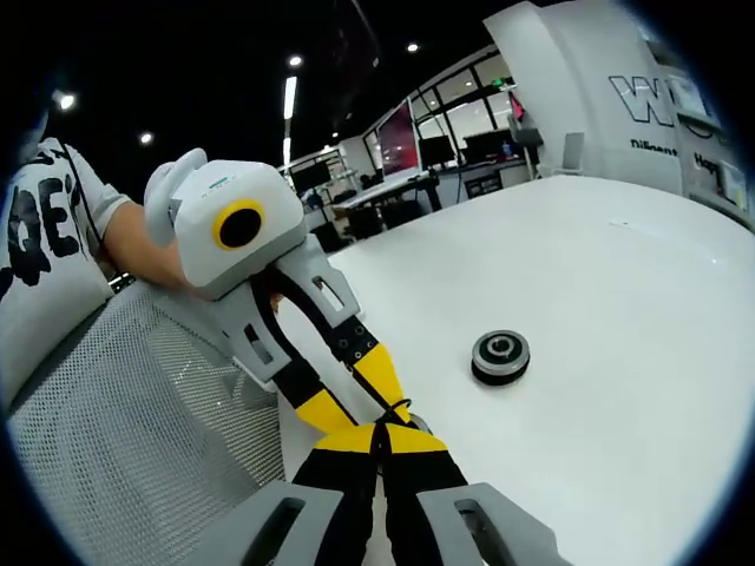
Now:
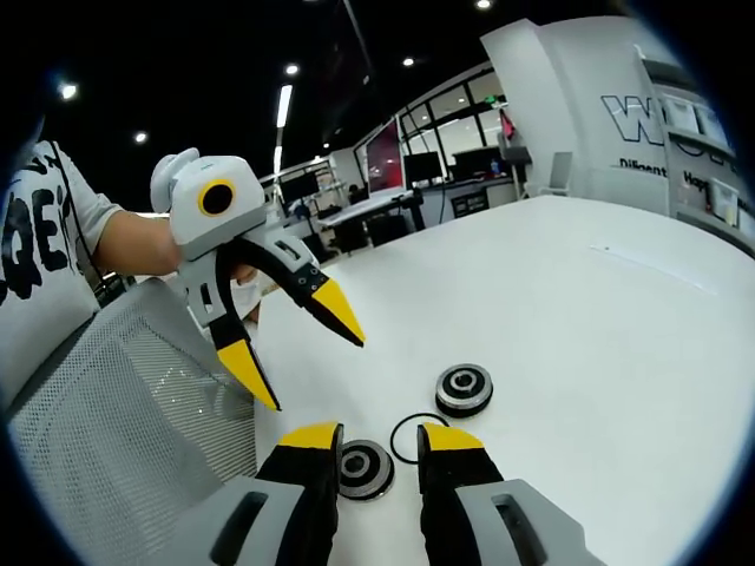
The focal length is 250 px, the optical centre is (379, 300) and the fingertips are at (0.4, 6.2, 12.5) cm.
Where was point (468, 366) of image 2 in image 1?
[504, 332]
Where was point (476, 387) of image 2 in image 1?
[513, 352]
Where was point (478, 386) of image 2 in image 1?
[515, 351]
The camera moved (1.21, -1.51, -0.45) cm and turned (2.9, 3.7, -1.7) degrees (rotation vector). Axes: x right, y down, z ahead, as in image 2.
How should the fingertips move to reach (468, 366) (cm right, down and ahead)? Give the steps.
Match in image 1: (504, 332)
Lens distortion: small
With the camera's turn undone = (504, 332) rotated by (-2.9, -3.7, 1.7) degrees = (484, 347)
Parallax in y = 347 - 366 = -19 px
Pixels from centre = 347 - 300 = 47 px
Depth = (focal length * move down - pixels from centre * move ahead) / parallax = (250 * (-1.51) - 47 * (-0.45)) / (-19) = (-377.5 - (-21.15)) / (-19) = -356.35 / (-19) = 18.8 cm
Right of the camera: about 7.2 cm
Down from the camera: about 5.3 cm
From the fingertips = (right, down, depth) - fingertips = (7.2, 5.3, 18.8) - (0.4, 6.2, 12.5) = (6.8, -0.9, 6.3) cm
Would closing now pinch that exact spot? no
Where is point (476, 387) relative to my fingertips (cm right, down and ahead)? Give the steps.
Match in image 1: (513, 352)
Lens distortion: too large to triangulate
Depth: about 16.0 cm
Right of the camera: about 6.8 cm
Down from the camera: about 6.1 cm
From the fingertips = (right, down, depth) - fingertips = (6.8, 6.1, 16.0) - (0.4, 6.2, 12.5) = (6.4, -0.1, 3.5) cm
Would closing now pinch that exact spot? no
